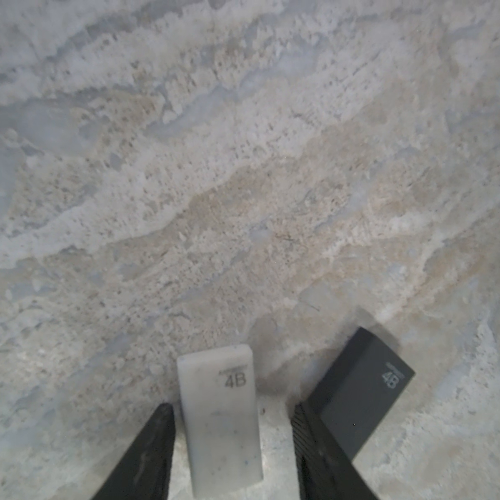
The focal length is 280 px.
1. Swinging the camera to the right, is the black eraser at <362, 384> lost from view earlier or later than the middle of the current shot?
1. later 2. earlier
1
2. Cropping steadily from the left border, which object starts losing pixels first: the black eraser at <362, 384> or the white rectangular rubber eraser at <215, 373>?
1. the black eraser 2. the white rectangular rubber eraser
2
